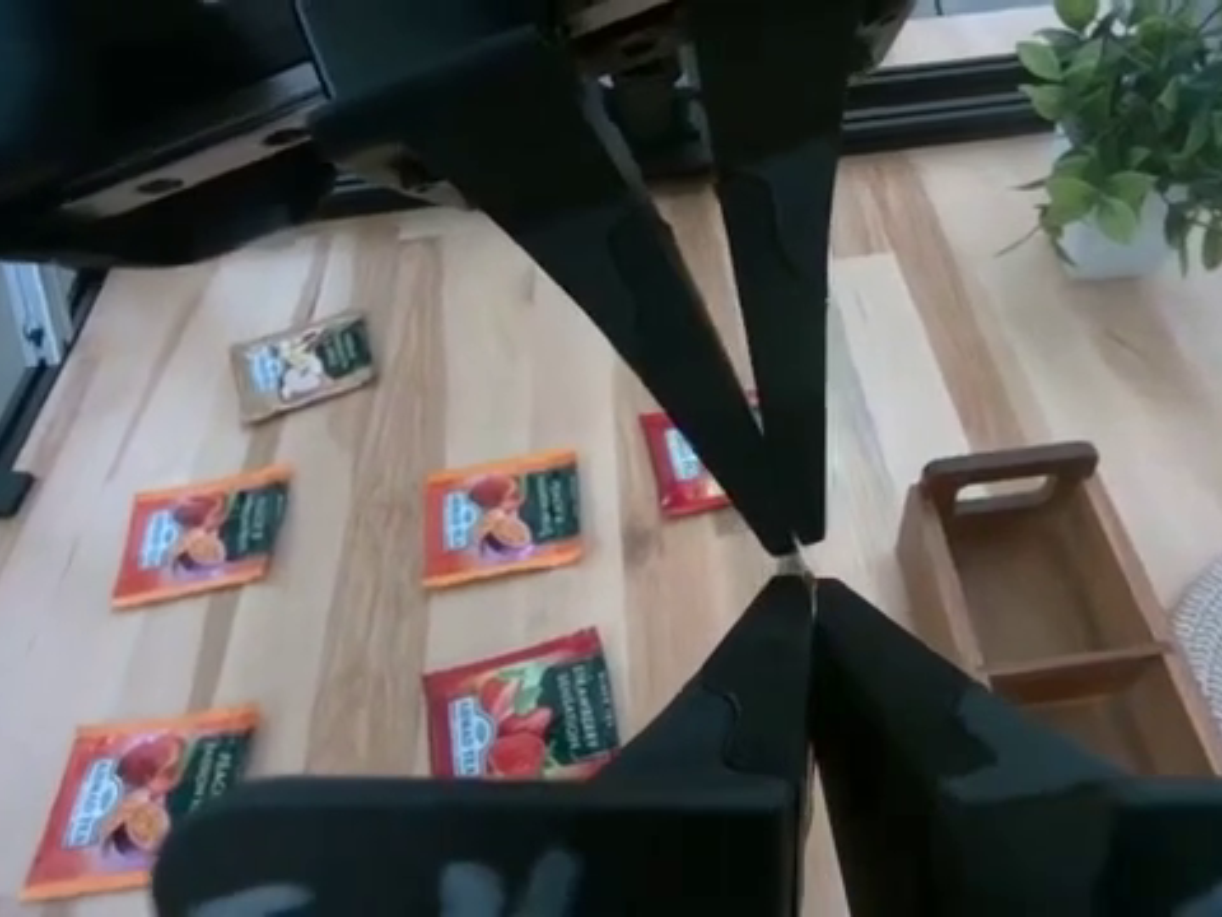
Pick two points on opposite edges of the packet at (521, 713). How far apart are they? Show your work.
Actual span ≈ 7.5 cm
Edge pixels: (428, 729), (611, 699)
Span in the image = √((611 − 428)² + (729 − 699)²) = 185 px
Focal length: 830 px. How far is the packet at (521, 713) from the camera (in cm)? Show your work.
Depth = focal length × actual span ÷ span in the image = 830 × 7.5 ÷ 185 = 33.6 cm
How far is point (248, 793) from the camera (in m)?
0.036
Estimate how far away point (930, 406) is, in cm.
42.9
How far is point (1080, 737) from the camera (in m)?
0.315
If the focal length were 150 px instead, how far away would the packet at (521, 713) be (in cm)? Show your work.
Depth = focal length × actual span ÷ span in the image = 150 × 7.5 ÷ 185 = 6.1 cm
